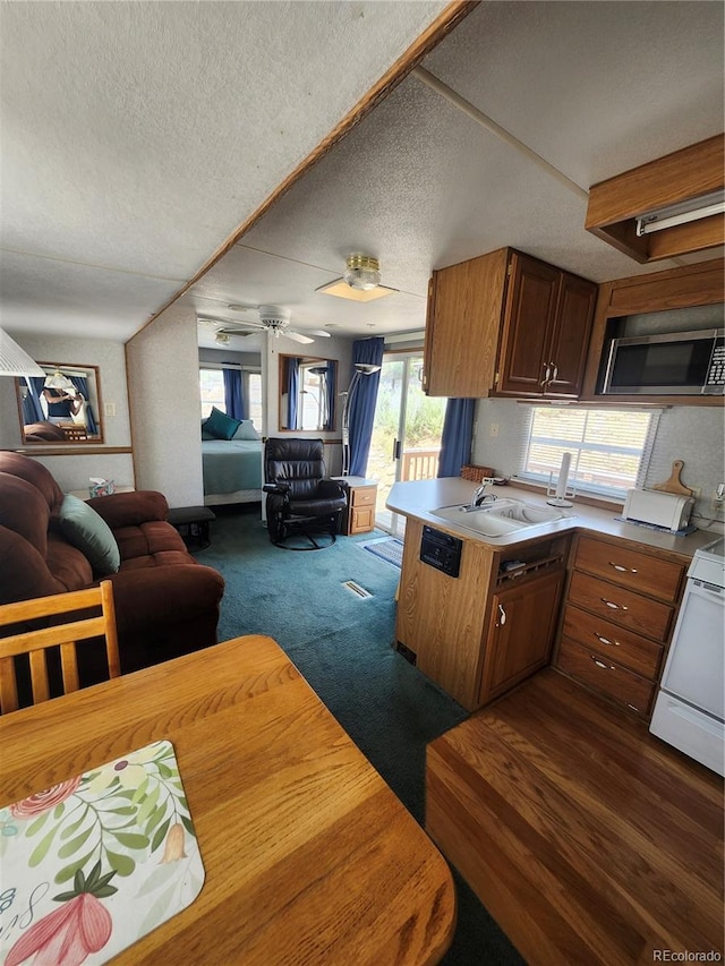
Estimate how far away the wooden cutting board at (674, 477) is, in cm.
217.0
